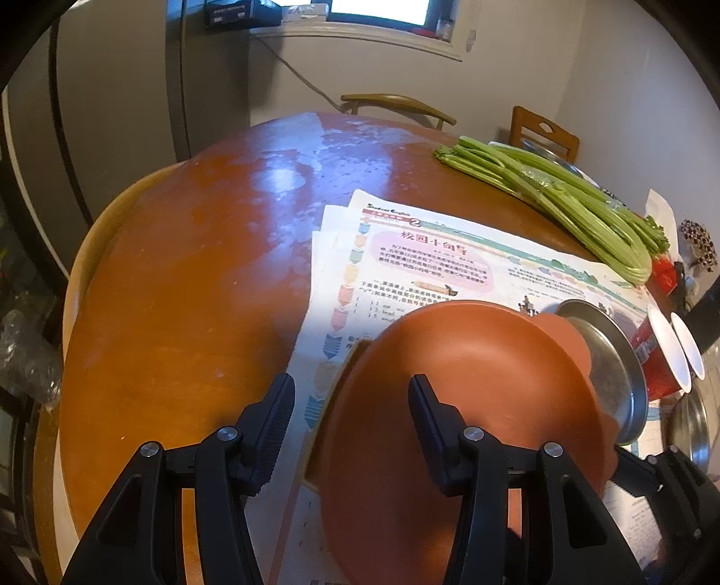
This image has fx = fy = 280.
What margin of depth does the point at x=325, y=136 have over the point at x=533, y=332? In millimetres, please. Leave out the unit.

258

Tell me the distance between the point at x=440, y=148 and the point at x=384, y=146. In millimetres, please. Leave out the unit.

96

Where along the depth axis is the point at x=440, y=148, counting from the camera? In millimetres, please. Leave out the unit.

390

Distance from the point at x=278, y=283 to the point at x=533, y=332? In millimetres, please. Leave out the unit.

163

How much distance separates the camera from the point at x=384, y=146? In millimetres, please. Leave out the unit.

388

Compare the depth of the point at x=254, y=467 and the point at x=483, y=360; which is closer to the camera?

point at x=254, y=467

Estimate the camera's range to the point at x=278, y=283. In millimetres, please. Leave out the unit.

184

